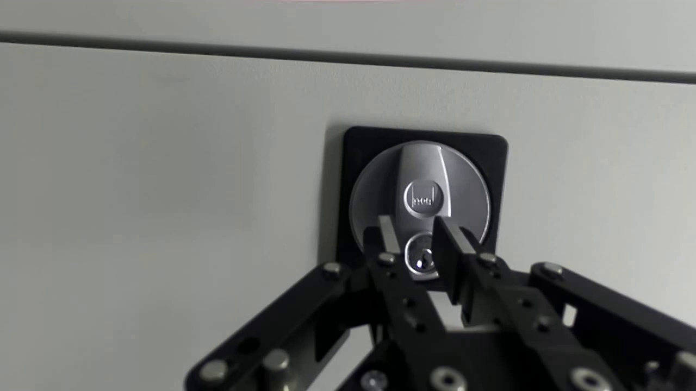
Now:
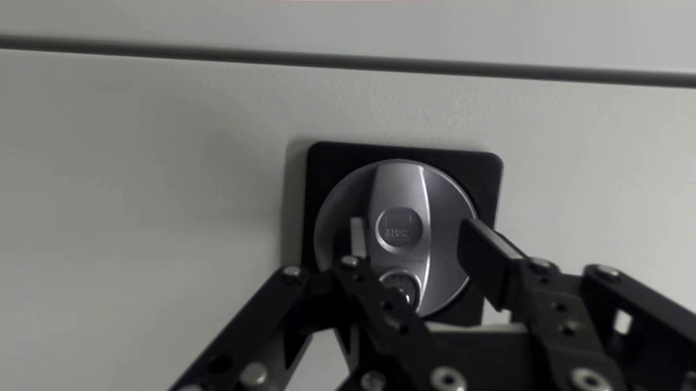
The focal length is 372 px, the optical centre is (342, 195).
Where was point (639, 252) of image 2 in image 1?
[622, 219]
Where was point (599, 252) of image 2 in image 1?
[589, 220]
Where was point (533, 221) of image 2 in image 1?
[534, 194]
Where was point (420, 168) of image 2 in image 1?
[439, 148]
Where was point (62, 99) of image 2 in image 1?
[129, 91]
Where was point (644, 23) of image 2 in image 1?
[621, 28]
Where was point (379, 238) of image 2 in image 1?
[407, 206]
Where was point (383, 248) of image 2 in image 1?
[410, 215]
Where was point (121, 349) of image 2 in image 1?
[175, 313]
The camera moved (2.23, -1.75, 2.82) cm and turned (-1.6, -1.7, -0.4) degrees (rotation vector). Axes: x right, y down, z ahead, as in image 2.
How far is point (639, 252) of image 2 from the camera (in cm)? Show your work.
In image 1: (622, 219)
Lens distortion: small
Corrected for the turn = (622, 219) rotated by (1.6, 1.7, 0.4) degrees = (639, 211)
Shift in y = 211 - 252 = -41 px
Pixels from centre = 211 - 195 = 16 px
Depth = (focal length × move down - pixels from centre × move ahead) / shift = (372 × (-1.75) - 16 × 2.82) / (-41) = (-651 - 45.12) / (-41) = -696.12 / (-41) = 17.0 cm
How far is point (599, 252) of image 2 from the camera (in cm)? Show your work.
In image 1: (589, 220)
Lens distortion: small
Corrected for the turn = (589, 220) rotated by (1.6, 1.7, 0.4) degrees = (605, 212)
Shift in y = 212 - 252 = -40 px
Pixels from centre = 212 - 195 = 17 px
Depth = (focal length × move down - pixels from centre × move ahead) / shift = (372 × (-1.75) - 17 × 2.82) / (-40) = (-651 - 47.94) / (-40) = -698.94 / (-40) = 17.5 cm
